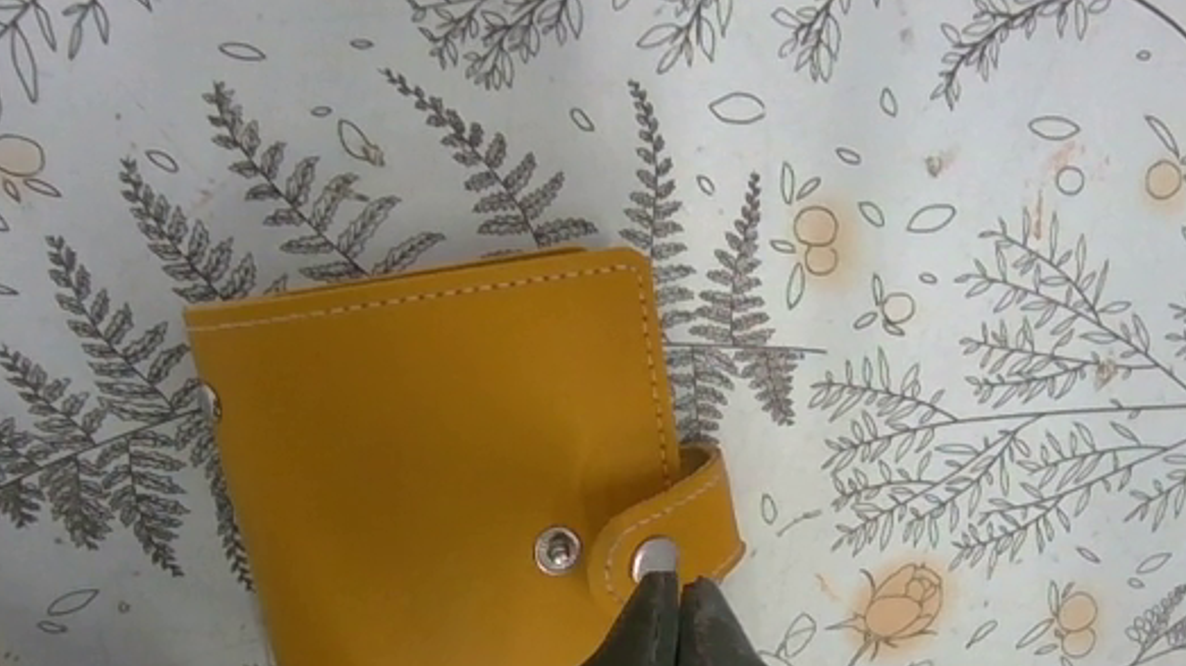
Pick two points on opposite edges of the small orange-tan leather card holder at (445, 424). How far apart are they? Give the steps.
Actual size ≈ 7.8 cm
Opposite edges: (248, 551), (677, 441)
Size in pixels = √((677 − 248)² + (551 − 441)²) = 443 px
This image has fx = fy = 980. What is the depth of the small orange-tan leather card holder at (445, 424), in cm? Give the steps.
Distance = focal length × actual size / size in pixels = 980 × 7.8 / 443 = 17.3 cm
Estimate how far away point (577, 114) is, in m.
0.18
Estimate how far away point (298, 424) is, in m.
0.16
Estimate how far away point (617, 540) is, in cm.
17.9
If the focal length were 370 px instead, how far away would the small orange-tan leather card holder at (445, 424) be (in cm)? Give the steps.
Distance = focal length × actual size / size in pixels = 370 × 7.8 / 443 = 6.5 cm
